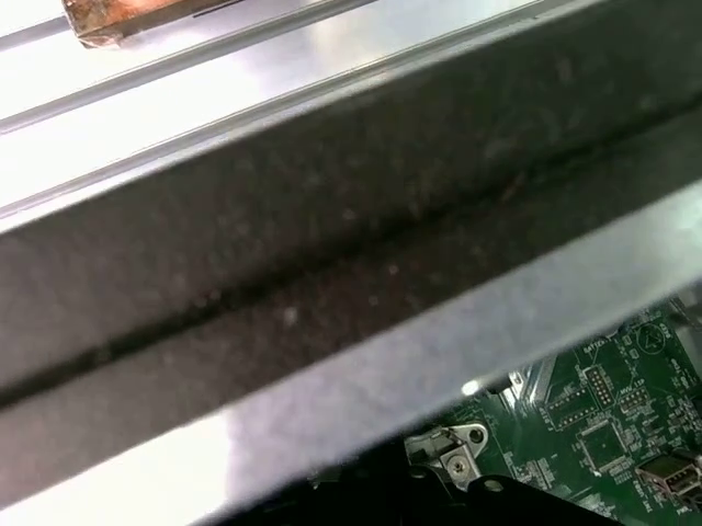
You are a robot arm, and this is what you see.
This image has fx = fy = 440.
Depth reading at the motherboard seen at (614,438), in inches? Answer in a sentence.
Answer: It's about 6.8 inches away.
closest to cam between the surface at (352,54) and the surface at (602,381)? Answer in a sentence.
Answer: The surface at (602,381) is closer to the camera.
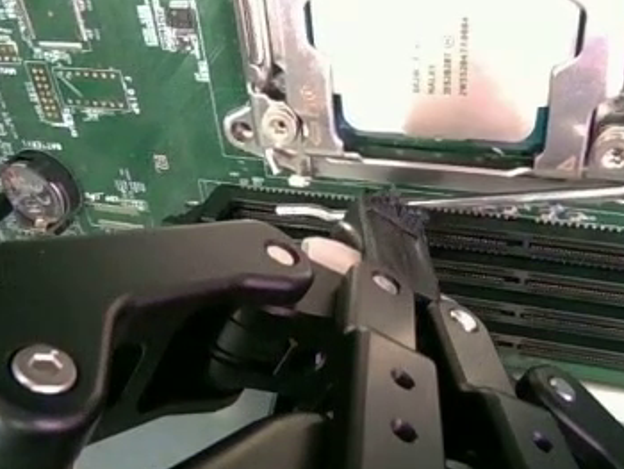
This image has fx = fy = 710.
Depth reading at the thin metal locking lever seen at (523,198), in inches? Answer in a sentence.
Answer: It's about 5.9 inches away.
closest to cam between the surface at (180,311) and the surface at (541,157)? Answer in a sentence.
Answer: The surface at (180,311) is closer to the camera.
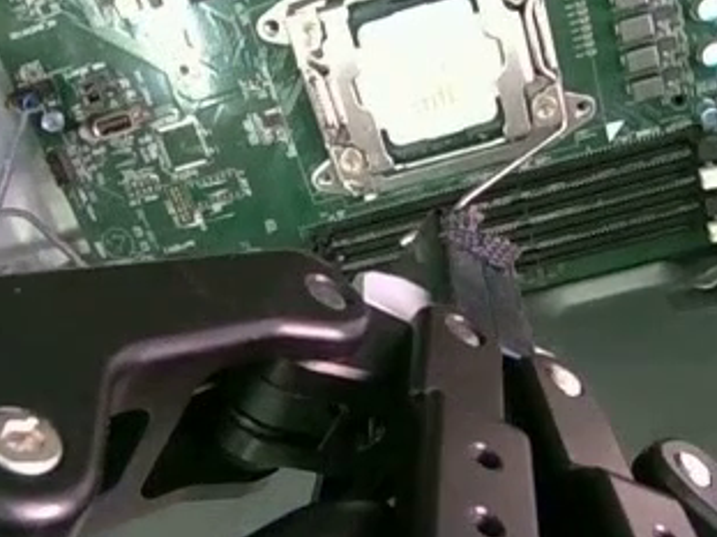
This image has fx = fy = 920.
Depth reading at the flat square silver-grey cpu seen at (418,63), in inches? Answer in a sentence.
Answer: It's about 12.1 inches away.
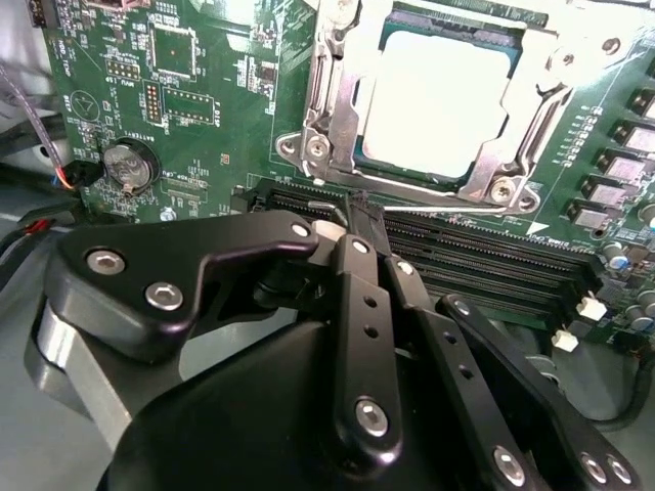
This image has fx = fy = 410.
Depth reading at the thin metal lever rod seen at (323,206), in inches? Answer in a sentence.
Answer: It's about 6.4 inches away.
